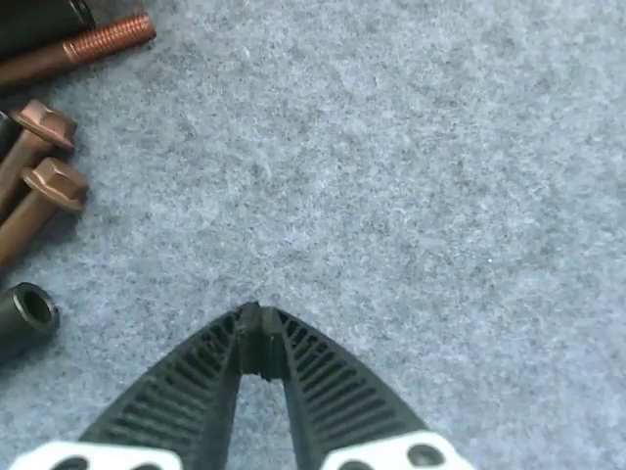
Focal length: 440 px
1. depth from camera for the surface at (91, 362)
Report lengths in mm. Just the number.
139
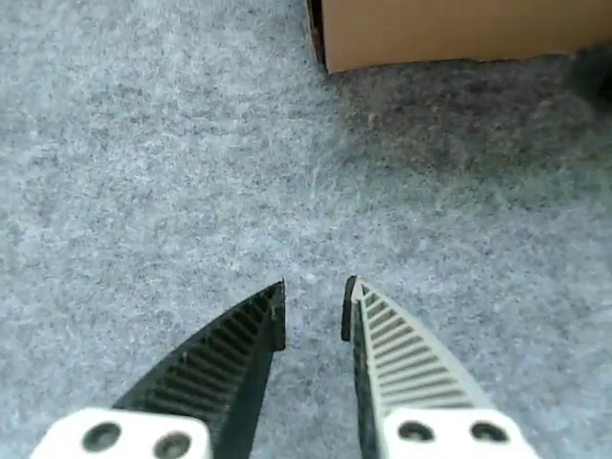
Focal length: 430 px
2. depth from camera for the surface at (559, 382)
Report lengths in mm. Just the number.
128
